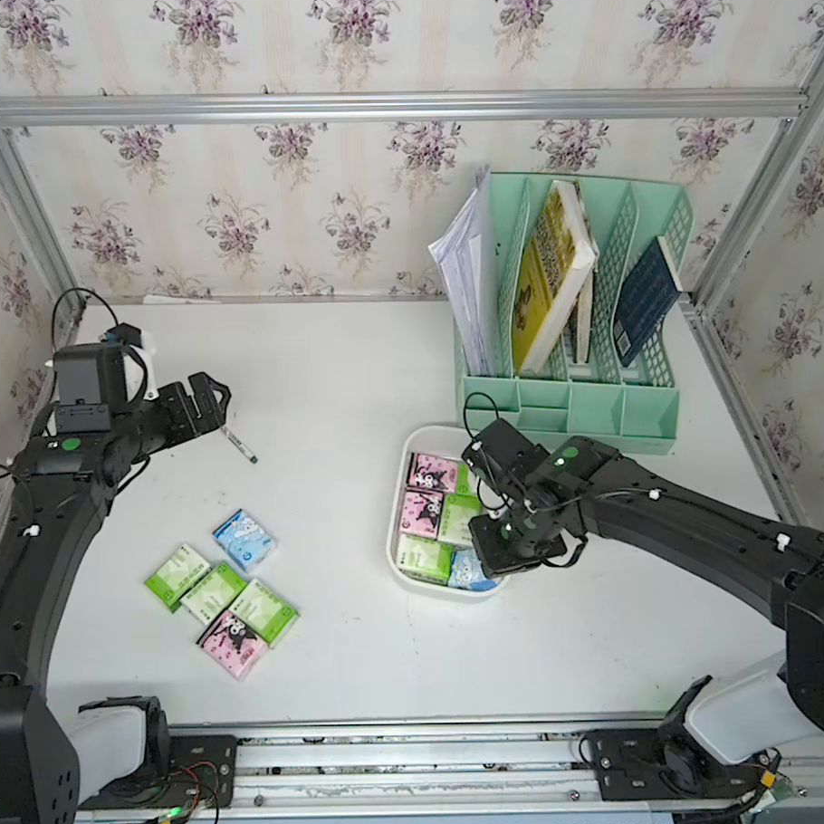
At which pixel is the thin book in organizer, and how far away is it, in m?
(584, 319), 1.053 m
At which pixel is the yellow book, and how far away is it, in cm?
(541, 316), 100.4 cm
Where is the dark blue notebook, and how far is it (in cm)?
(639, 311), 108.7 cm
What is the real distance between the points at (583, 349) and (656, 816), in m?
0.649
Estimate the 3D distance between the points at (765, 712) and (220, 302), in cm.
101.3
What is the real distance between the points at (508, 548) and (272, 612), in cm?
31.5
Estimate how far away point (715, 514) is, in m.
0.512
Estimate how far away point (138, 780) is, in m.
0.680
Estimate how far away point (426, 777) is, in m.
0.753
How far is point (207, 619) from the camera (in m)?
0.835
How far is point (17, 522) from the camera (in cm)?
50.7
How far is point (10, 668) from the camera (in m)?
0.415
